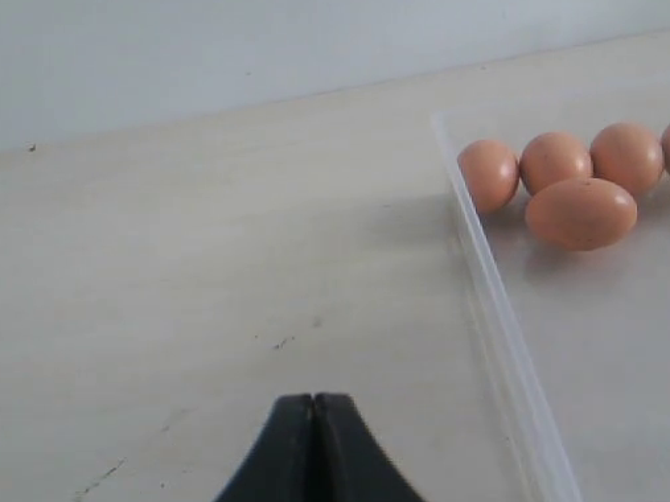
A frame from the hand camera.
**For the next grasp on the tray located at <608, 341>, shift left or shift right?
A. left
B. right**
B

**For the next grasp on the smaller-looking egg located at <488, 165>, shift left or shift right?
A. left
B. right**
B

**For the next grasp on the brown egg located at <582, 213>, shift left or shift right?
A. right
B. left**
A

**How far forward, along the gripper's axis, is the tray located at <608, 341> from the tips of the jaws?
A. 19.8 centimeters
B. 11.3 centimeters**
A

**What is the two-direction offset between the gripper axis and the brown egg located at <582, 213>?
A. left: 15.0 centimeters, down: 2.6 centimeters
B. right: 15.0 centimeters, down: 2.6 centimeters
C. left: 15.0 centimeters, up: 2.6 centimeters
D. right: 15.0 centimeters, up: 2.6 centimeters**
B

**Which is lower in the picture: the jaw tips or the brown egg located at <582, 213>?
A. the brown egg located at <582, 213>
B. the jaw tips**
B

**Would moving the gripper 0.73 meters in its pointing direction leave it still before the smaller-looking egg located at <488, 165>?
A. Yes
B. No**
B

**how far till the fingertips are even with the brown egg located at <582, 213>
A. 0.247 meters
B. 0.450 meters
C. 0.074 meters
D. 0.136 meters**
A

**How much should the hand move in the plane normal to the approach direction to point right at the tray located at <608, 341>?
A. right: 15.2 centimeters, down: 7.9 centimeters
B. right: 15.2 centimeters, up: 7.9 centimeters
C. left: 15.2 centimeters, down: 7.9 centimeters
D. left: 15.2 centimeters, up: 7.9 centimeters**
A

